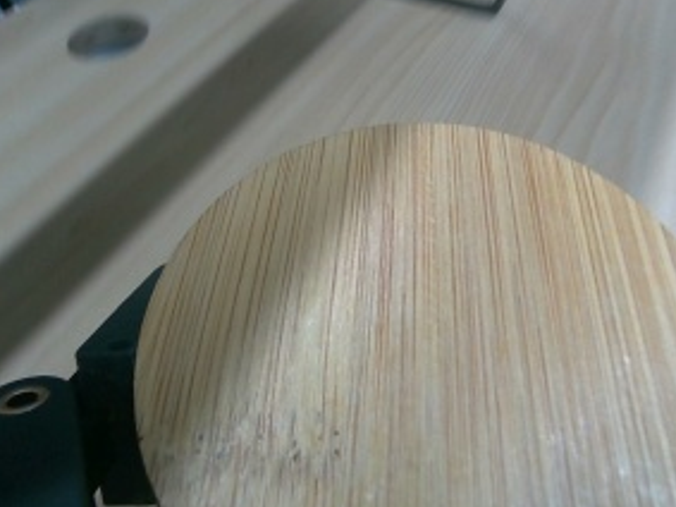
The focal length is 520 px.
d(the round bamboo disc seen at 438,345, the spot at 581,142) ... 27.8cm
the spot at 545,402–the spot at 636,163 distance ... 27.6cm
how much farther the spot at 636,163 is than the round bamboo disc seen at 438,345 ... 22.1cm
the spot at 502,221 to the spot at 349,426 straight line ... 3.7cm
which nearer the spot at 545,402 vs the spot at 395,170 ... The spot at 545,402
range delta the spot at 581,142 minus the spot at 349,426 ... 23.8cm
